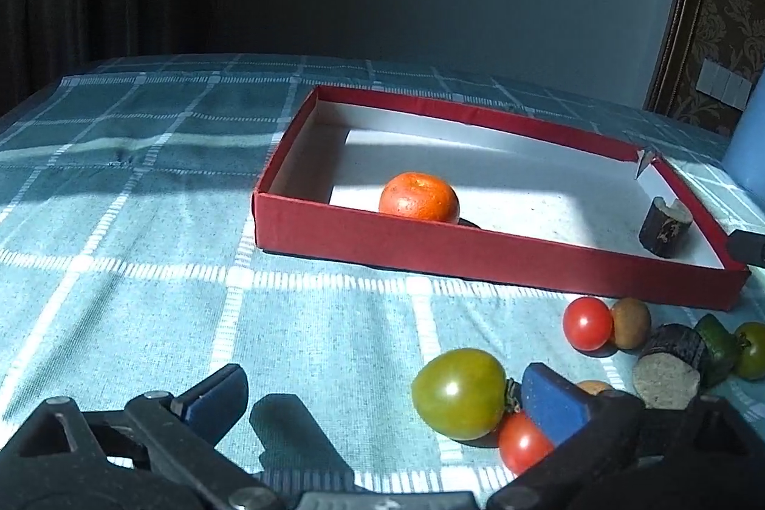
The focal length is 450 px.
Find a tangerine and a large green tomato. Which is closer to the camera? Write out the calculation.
Tangerine: pixel (419, 196), depth ≈ 23.5 cm
Large green tomato: pixel (459, 391), depth ≈ 15.0 cm
Compare the depths: 15.0 < 23.5
Answer: large green tomato
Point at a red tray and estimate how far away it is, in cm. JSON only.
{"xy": [496, 249], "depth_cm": 22.2}
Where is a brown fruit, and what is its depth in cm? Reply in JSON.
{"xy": [629, 321], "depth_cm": 20.1}
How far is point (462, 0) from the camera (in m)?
0.995
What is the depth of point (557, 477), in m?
0.066
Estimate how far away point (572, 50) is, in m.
1.010
